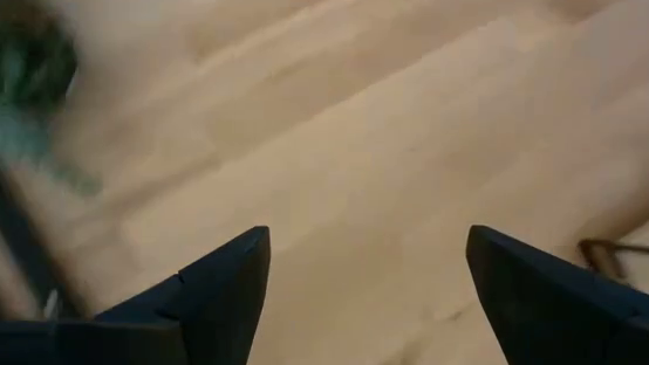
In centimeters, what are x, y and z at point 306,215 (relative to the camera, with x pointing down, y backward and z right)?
(3.1, -35.8, -1.7)

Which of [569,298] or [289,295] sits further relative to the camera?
[289,295]

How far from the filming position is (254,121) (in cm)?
35.5

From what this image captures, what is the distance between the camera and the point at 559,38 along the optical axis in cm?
39.7

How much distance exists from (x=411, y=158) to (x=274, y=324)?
20.5cm

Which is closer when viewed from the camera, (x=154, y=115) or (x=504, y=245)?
(x=504, y=245)

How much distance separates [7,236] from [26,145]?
77 millimetres

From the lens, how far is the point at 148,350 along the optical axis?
0.050 meters

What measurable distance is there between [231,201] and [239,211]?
1.1 centimetres

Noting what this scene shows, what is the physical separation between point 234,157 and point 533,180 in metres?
0.302

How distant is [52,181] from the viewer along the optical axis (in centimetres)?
33.2

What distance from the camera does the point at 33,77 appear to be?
26.5 cm

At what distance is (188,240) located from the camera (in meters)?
0.345

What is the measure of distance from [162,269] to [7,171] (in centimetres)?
15.7

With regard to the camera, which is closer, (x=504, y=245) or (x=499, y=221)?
(x=504, y=245)

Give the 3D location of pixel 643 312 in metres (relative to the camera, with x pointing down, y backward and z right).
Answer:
(0.021, -0.060, 0.051)

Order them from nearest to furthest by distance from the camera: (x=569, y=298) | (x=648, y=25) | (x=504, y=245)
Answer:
1. (x=569, y=298)
2. (x=504, y=245)
3. (x=648, y=25)

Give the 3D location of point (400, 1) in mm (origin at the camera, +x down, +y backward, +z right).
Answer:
(-182, -377, 76)

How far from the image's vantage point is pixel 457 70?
1.252 feet

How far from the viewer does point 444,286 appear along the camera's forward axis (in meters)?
0.371

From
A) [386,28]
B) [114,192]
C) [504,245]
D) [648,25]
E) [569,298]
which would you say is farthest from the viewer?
[648,25]

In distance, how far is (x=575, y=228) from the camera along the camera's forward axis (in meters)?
0.390

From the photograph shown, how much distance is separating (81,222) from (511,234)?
40.7cm
